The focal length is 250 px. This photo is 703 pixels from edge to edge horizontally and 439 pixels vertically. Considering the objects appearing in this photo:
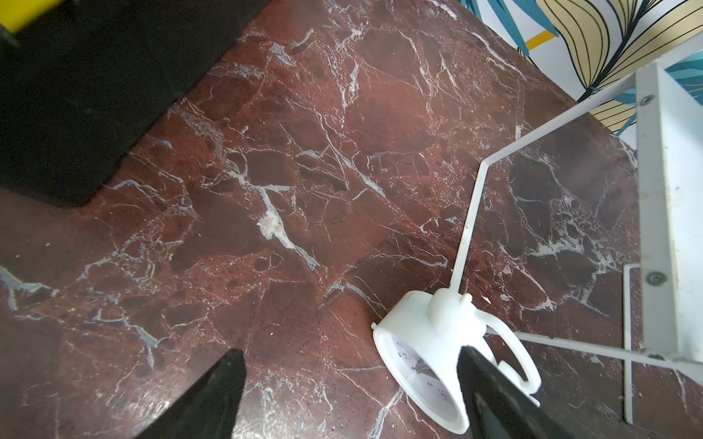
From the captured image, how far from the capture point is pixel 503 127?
14.42 inches

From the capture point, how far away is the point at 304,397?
7.95 inches

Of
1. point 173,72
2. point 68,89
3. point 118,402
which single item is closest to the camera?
point 68,89

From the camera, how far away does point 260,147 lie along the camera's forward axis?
240 mm

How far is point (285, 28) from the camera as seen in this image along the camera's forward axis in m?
0.28

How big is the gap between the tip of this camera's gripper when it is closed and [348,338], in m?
0.14

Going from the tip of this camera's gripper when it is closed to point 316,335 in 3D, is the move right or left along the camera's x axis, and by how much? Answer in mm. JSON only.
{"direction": "left", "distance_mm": 30}

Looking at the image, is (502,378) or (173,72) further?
(173,72)

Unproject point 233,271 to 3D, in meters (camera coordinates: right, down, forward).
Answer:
(-0.099, 0.042, 0.207)

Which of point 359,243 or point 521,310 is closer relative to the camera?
point 359,243

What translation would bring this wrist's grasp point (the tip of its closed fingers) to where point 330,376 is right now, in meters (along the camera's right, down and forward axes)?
(-0.018, 0.077, 0.117)

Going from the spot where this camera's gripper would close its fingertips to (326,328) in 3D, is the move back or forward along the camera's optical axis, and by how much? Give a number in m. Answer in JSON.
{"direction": "forward", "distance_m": 0.125}

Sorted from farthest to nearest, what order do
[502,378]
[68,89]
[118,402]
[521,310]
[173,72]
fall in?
1. [521,310]
2. [173,72]
3. [118,402]
4. [68,89]
5. [502,378]

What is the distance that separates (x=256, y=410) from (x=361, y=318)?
0.11 metres

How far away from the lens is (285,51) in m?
0.27

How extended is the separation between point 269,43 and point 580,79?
1.805 feet

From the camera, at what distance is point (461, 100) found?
1.149 feet

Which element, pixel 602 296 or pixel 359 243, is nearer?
pixel 359 243

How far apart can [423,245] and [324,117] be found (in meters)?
0.17

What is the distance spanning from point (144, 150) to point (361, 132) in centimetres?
20.4

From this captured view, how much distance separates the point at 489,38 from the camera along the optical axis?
40.9 cm

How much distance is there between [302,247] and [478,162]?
0.26 meters

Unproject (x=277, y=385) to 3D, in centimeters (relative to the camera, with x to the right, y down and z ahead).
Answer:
(-5.9, 12.6, 19.8)

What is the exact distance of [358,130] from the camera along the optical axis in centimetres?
28.1

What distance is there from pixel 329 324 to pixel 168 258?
0.464 ft

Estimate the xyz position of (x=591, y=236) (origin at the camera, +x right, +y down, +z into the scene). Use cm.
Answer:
(36.5, 2.6, 37.2)

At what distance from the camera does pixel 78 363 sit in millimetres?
165
